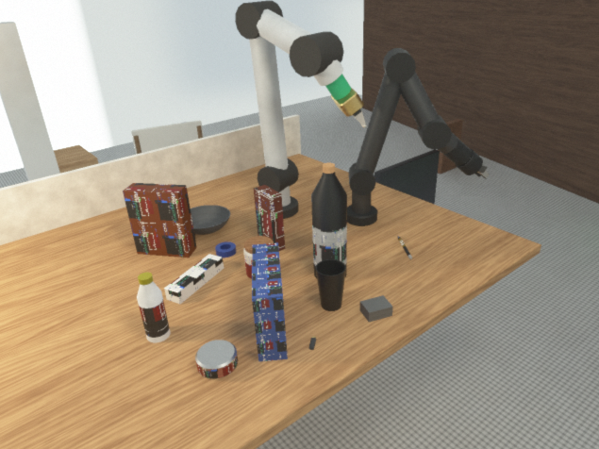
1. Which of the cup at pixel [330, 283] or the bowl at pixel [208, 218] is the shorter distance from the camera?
The cup.
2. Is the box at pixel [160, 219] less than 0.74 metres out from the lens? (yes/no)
No.
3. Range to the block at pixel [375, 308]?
Roughly 1.10 metres.
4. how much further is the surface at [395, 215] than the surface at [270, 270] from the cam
Roughly 0.56 metres.
